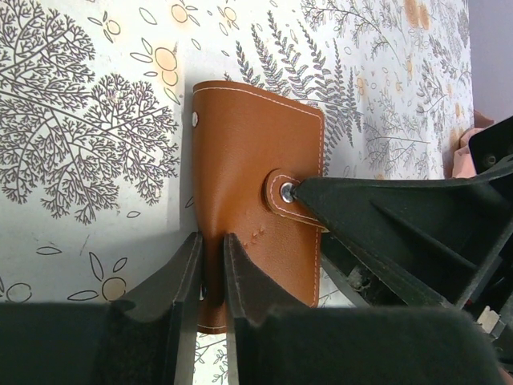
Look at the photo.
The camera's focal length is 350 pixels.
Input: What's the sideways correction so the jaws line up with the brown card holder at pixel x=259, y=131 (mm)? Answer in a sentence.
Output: The TCP must translate sideways to align with the brown card holder at pixel x=259, y=131, by 21 mm right.
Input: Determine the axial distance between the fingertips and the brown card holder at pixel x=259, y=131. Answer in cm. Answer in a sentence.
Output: The axial distance from the jaws to the brown card holder at pixel x=259, y=131 is 4.1 cm.
